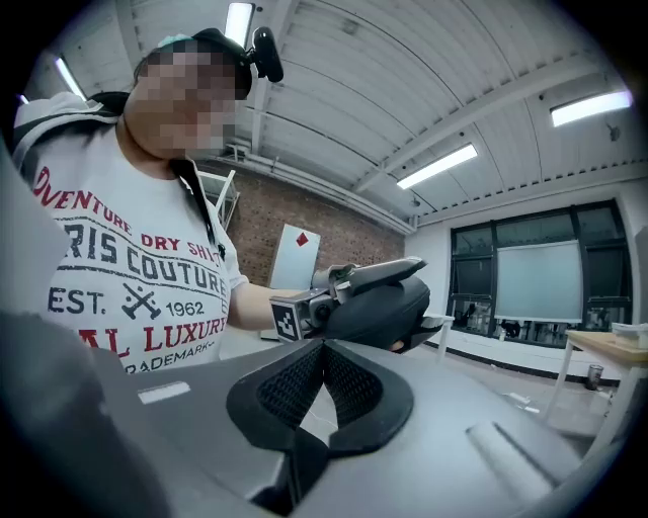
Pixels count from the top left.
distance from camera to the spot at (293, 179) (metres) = 2.52
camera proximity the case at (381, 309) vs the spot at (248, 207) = case at (381, 309)
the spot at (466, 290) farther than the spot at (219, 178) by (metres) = 0.91
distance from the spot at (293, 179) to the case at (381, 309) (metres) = 2.90
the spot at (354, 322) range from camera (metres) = 0.13
